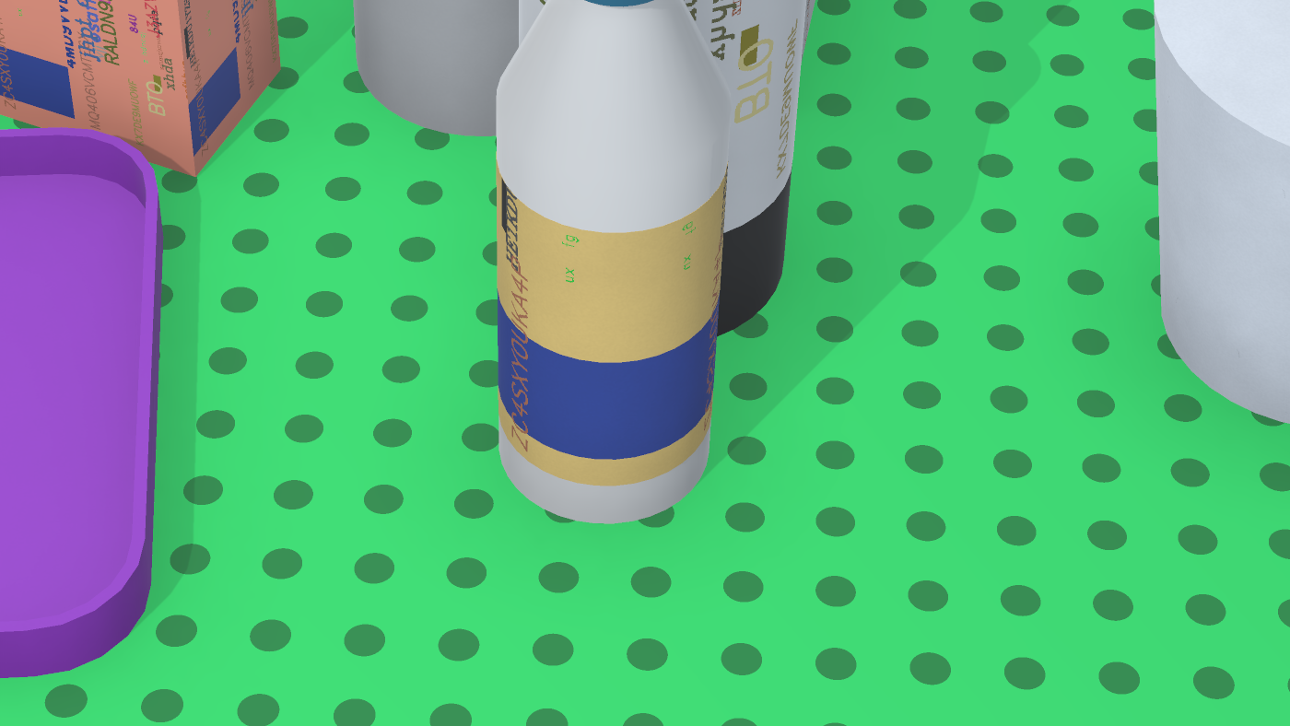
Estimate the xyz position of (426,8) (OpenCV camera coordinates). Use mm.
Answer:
(-63, -102, 878)

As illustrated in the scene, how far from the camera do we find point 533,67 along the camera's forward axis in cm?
71.7

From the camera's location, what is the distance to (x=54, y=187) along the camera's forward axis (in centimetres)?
88.4

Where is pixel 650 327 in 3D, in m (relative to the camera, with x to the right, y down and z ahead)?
(0.001, -0.009, 0.754)

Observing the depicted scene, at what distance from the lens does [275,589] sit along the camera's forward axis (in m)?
0.786

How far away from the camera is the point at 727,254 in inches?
32.76

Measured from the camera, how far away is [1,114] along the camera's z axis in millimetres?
909

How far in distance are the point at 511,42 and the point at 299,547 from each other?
0.573 ft

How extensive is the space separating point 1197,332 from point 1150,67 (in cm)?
13.4

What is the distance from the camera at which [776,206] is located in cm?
83.8

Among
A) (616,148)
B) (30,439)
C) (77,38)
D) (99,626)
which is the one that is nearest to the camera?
(616,148)

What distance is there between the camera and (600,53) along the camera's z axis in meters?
0.705

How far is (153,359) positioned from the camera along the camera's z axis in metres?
0.822

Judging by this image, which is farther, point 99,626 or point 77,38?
point 77,38

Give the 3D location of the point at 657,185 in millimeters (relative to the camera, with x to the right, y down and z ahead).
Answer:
(3, -42, 721)

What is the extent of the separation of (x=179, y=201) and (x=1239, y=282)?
30.4cm

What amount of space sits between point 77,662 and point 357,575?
0.075m

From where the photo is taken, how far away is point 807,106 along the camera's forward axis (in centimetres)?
92.3

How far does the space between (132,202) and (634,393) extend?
190 millimetres

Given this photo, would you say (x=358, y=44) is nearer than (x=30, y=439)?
No

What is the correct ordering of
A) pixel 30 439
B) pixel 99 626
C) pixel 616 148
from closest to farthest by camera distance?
pixel 616 148, pixel 99 626, pixel 30 439

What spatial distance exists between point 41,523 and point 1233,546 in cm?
31.2
